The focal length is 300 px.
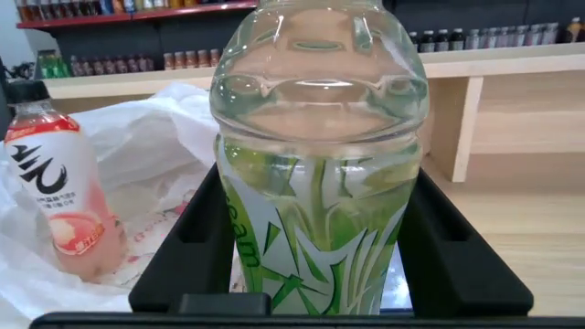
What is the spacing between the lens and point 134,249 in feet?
1.244

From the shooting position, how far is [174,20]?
191.7 centimetres

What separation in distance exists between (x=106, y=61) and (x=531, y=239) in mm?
2105

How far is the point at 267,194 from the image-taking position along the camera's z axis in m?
0.080

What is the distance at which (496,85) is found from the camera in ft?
1.573

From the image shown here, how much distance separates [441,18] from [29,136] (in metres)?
2.082

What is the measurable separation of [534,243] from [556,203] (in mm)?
102

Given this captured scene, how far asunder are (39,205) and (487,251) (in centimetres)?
37.5

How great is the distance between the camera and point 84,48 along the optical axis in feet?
6.252

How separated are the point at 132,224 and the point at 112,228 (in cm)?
7.6

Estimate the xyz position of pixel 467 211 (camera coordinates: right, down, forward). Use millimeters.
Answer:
(233, 65, 401)

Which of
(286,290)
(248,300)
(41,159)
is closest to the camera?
(248,300)

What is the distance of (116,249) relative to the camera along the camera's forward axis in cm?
34.9

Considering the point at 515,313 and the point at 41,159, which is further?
the point at 41,159

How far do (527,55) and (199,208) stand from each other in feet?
1.629

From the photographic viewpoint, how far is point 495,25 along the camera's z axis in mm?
1778

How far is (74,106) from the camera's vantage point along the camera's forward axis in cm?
54.2

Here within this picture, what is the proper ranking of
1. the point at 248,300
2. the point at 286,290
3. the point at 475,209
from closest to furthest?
the point at 248,300
the point at 286,290
the point at 475,209

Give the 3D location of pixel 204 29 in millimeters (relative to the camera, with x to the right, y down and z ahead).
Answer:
(-567, -859, 1937)

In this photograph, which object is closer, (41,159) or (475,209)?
(41,159)

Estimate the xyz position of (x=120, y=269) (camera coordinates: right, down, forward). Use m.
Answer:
(-0.202, 0.125, 0.352)

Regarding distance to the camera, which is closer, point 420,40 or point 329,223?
point 329,223

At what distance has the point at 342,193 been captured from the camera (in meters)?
0.079
